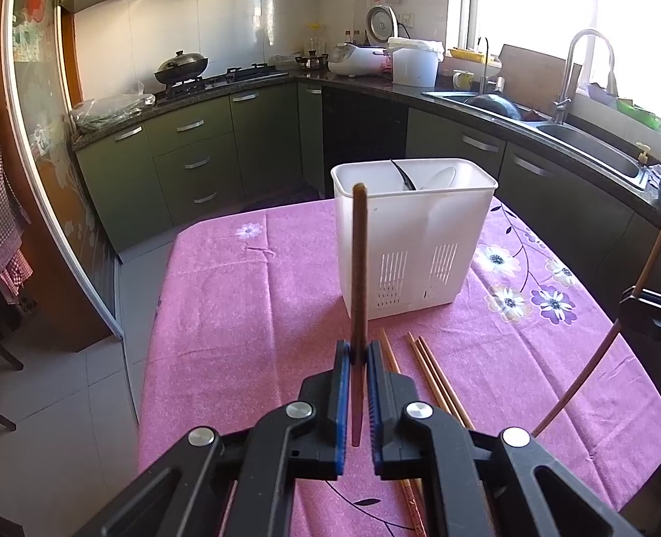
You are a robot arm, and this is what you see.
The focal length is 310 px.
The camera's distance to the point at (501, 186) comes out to seventy-eight centimetres.
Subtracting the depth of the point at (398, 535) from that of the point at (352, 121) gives one hundred eleven centimetres.
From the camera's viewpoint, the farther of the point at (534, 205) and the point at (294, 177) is the point at (294, 177).
